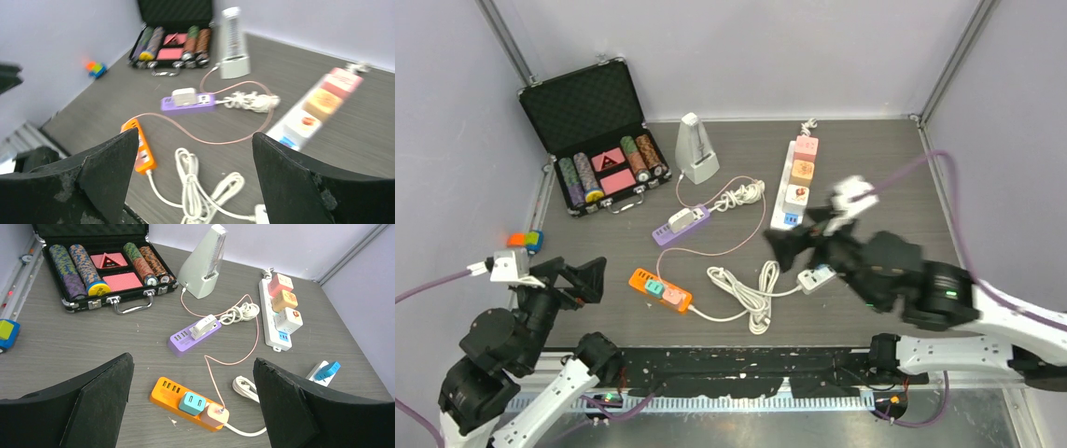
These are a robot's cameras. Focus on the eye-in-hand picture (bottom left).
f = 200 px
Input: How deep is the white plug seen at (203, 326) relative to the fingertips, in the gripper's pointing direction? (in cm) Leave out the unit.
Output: 23.2
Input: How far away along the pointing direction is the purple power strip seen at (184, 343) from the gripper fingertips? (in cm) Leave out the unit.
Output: 21.8
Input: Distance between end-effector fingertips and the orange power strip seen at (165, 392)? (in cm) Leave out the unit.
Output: 27.7
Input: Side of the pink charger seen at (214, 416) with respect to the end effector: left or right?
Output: right
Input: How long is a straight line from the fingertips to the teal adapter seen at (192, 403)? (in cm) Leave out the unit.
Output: 23.8
